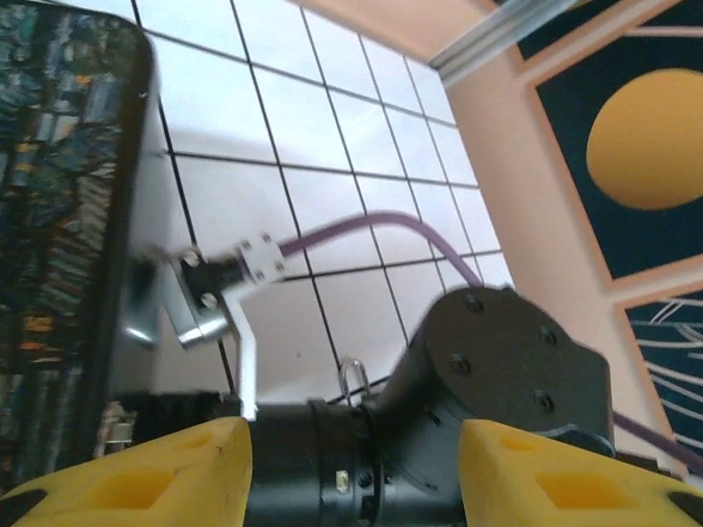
Could you estimate how far the surface at column 384, row 191 is from the camera?
A) 124.1 centimeters
B) 33.0 centimeters
C) 79.8 centimeters
D) 51.3 centimeters
D)
Which is the more faraway one, the surface at column 285, row 313 or the surface at column 612, row 189?
A) the surface at column 612, row 189
B) the surface at column 285, row 313
A)
Now determine: the surface at column 262, row 252 or the surface at column 474, row 385, which is farther from the camera?
A) the surface at column 474, row 385
B) the surface at column 262, row 252
B)
